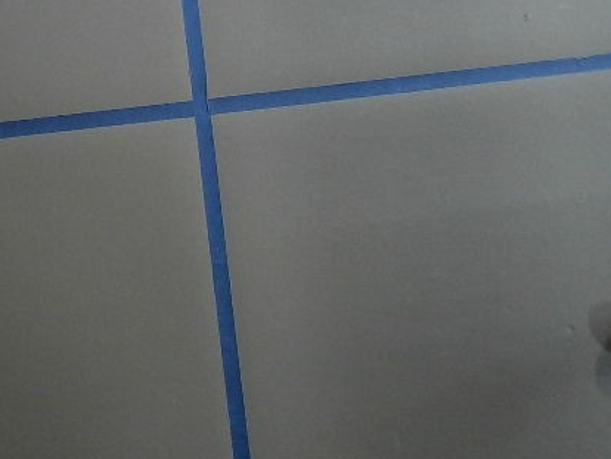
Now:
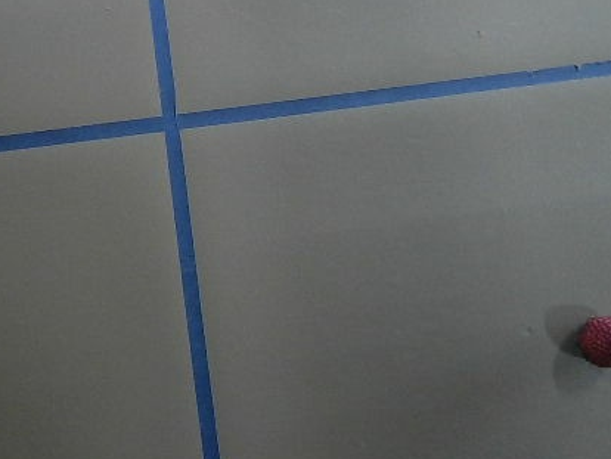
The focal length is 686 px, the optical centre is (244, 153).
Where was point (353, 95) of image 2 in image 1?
[392, 80]
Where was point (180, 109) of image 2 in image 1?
[212, 94]
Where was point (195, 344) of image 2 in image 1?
[225, 338]
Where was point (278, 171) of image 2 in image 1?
[313, 160]
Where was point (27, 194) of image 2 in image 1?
[51, 180]
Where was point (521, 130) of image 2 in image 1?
[568, 120]
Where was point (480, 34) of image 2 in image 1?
[527, 18]
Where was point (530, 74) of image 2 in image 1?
[579, 61]
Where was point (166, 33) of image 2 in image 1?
[197, 13]
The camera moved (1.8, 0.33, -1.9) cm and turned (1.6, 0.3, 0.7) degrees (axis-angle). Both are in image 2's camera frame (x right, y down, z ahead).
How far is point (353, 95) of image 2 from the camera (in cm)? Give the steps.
Match in image 1: (392, 80)
Lens distortion: small
Without the rotation = (392, 80) rotated by (-1.6, -0.3, -0.7) degrees = (387, 98)
Shift in x = 387 - 353 = 34 px
Pixels from centre = 387 - 244 = 143 px
Depth = (focal length · move right - pixels from centre · move ahead) / shift = (686 · 1.8 - 143 · (-1.9)) / 34 = (1234.8 - (-271.7)) / 34 = 1506.5 / 34 = 44.3 cm
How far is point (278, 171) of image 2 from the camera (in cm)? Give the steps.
Match in image 1: (313, 160)
Lens distortion: small
Without the rotation = (313, 160) rotated by (-1.6, -0.3, -0.7) degrees = (310, 178)
Shift in x = 310 - 278 = 32 px
Pixels from centre = 310 - 244 = 66 px
Depth = (focal length · move right - pixels from centre · move ahead) / shift = (686 · 1.8 - 66 · (-1.9)) / 32 = (1234.8 - (-125.4)) / 32 = 1360.2 / 32 = 42.5 cm
